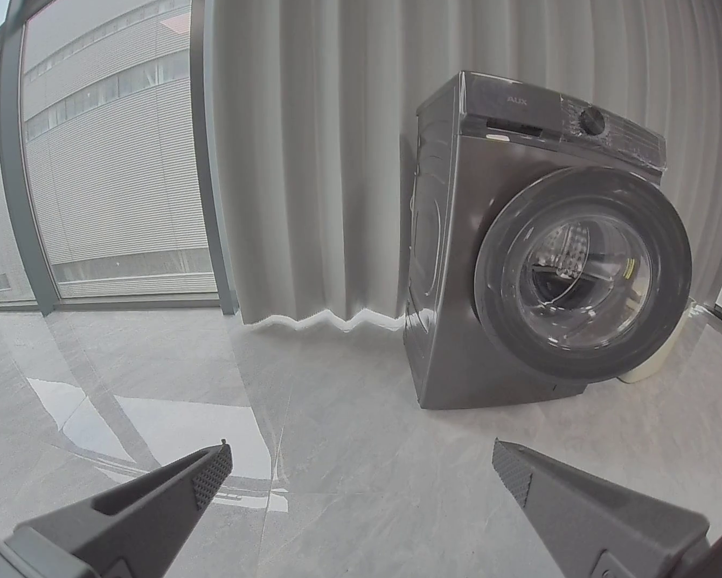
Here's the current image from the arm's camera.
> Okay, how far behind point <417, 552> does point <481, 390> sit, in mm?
317
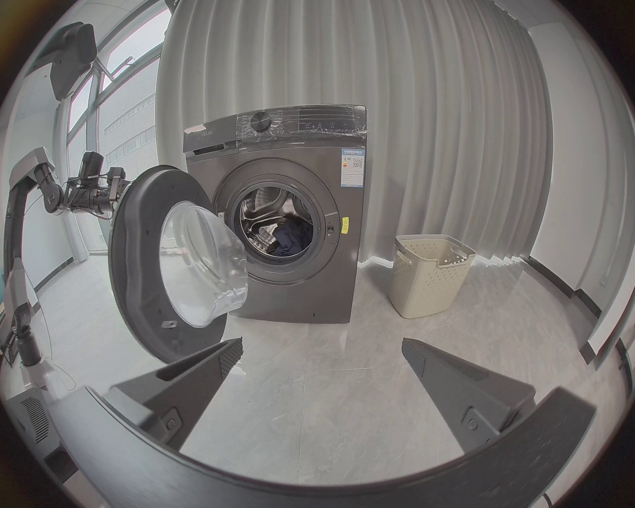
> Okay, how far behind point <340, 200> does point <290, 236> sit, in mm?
228
